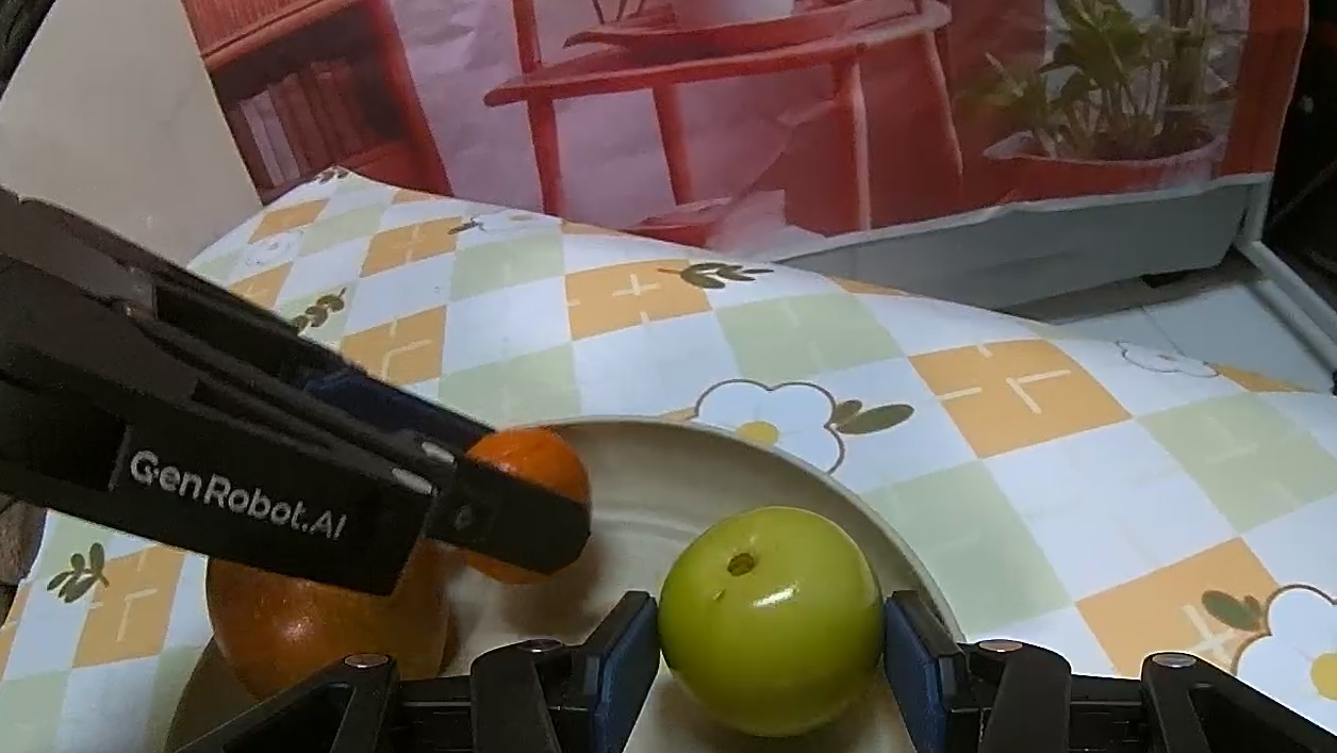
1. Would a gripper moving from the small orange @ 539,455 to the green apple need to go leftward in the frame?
no
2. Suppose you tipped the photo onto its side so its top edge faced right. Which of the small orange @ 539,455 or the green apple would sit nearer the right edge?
the small orange
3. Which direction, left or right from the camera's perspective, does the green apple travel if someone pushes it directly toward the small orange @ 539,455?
left
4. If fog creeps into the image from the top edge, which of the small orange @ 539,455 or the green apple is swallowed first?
the small orange
